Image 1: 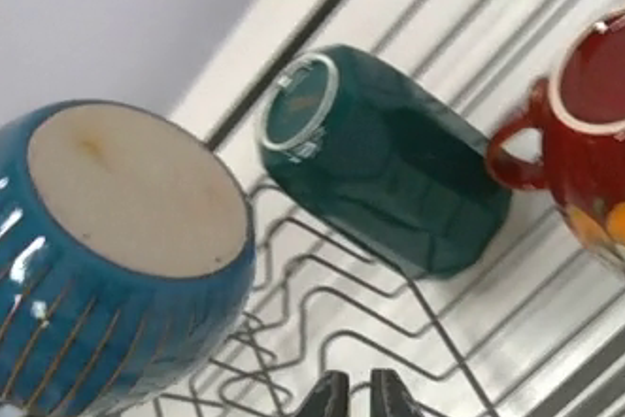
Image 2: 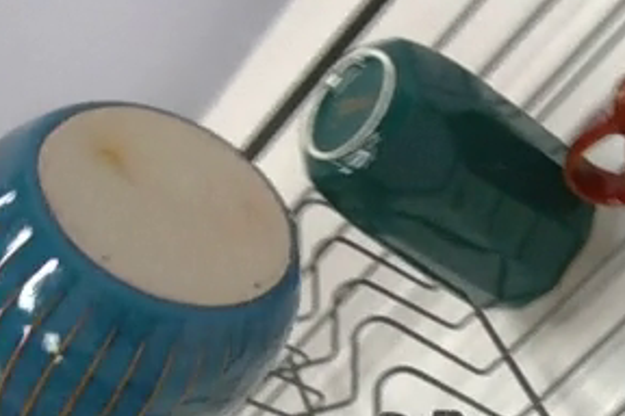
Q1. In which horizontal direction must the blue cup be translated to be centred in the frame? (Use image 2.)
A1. right

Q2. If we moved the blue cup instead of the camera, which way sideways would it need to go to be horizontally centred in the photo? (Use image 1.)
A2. right

